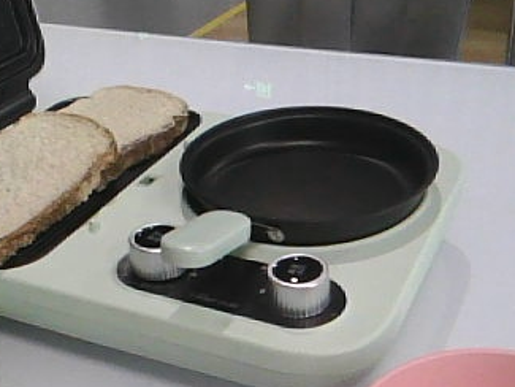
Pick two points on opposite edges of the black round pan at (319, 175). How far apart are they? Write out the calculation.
Actual size ≈ 15.5 cm
Edge pixels: (183, 176), (434, 176)
Size in the image = 434 − 183 = 251 px
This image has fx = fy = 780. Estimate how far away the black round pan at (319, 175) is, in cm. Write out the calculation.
Depth = focal length × actual size / size in the image = 780 × 15.5 / 251 = 48.2 cm
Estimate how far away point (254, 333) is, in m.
0.39
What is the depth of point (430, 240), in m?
0.45
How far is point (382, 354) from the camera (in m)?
0.40
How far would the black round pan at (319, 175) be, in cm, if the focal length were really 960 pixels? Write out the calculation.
Depth = focal length × actual size / size in the image = 960 × 15.5 / 251 = 59.3 cm
